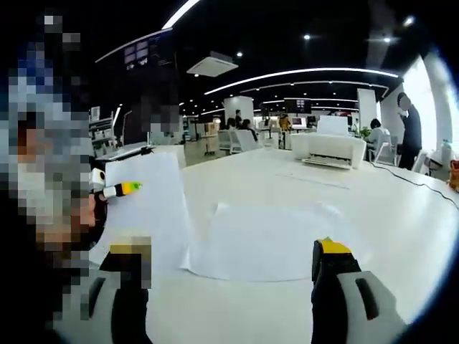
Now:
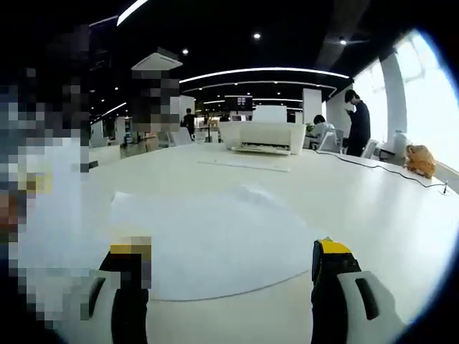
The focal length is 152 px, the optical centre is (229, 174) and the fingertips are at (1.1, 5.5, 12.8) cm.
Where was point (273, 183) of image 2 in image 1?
[340, 200]
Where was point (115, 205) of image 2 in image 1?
[217, 214]
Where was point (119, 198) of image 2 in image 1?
[220, 209]
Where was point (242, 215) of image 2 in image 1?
[320, 227]
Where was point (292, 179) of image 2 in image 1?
[354, 197]
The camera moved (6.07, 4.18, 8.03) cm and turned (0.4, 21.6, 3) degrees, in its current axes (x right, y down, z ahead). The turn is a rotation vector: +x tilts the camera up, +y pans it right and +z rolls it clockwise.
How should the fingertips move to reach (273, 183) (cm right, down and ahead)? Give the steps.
In image 1: (340, 200)
Lens distortion: too large to triangulate
Depth by eye ≈ 31.8 cm
Right of the camera ≈ 9.4 cm
Down from the camera ≈ 2.1 cm
From the fingertips = (right, down, depth) - fingertips = (9.4, 2.1, 31.8) - (1.1, 5.5, 12.8) = (8.3, -3.4, 19.0) cm
Is that point where the fingertips would close? no
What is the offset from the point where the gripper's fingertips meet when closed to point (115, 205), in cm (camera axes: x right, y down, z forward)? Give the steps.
In image 1: (217, 214)
Lens distortion: too large to triangulate
Depth by eye ≈ 20.9 cm
Right of the camera ≈ -20.5 cm
Down from the camera ≈ 5.6 cm
From the fingertips = (right, down, depth) - fingertips = (-20.5, 5.6, 20.9) - (1.1, 5.5, 12.8) = (-21.6, 0.1, 8.1) cm
Is that point where the fingertips would close? no
